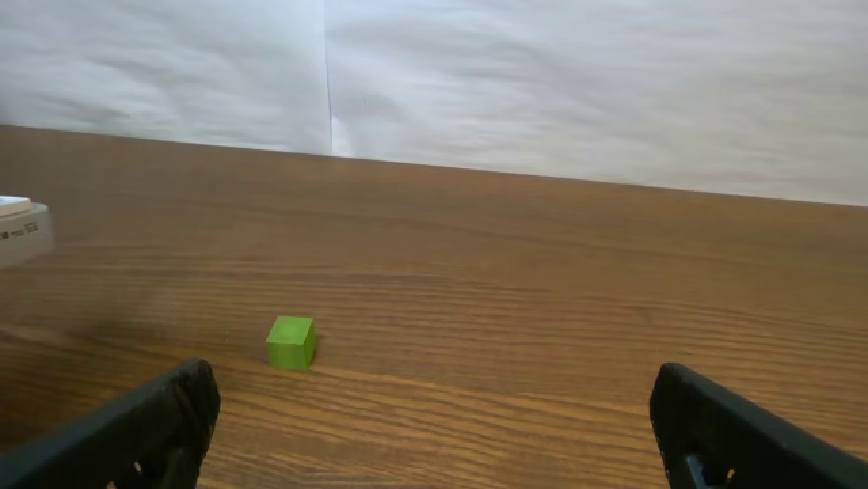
Relative to the gripper, how far over to the left or right is the green cube? Measure in inches. Leave out the unit. Count right as positive.
Answer:
-4.3
How far back from the lens is the green cube? Measure in inches. Leave out the unit.
Answer:
12.0
